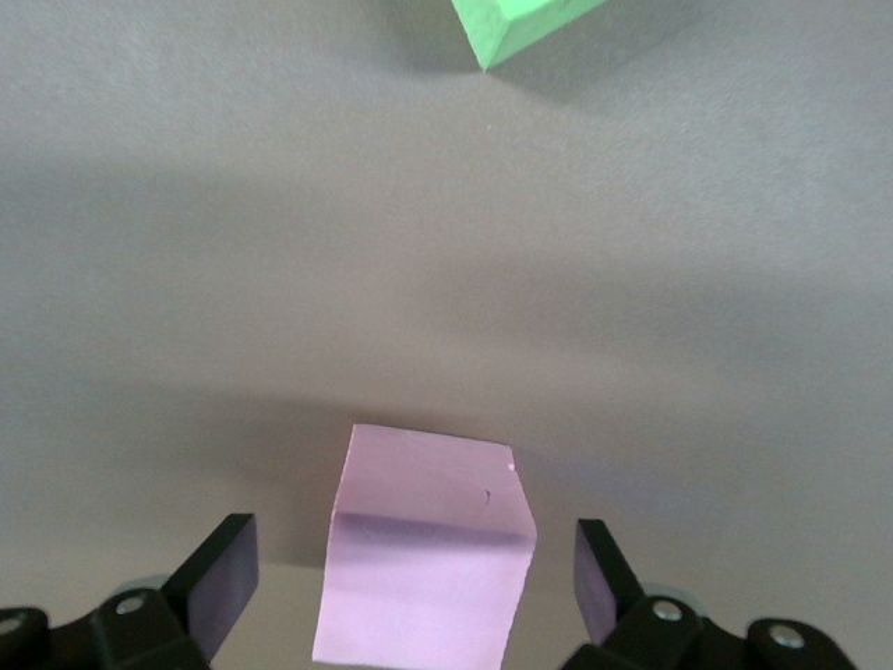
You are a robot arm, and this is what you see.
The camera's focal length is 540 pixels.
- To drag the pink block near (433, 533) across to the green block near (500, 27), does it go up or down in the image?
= up
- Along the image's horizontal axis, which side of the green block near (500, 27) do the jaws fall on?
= left
